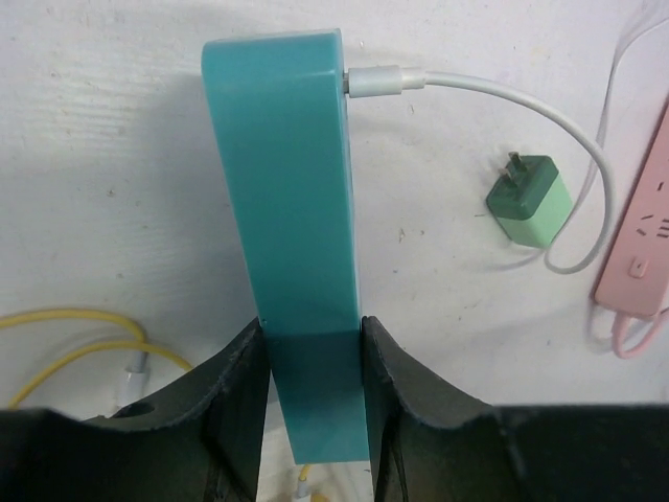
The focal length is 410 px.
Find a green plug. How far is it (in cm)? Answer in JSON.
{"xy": [528, 201], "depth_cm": 23.4}
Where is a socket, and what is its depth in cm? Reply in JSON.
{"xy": [632, 284], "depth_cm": 33.0}
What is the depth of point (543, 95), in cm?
26.4
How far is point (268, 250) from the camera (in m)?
0.110
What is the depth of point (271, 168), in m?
0.097
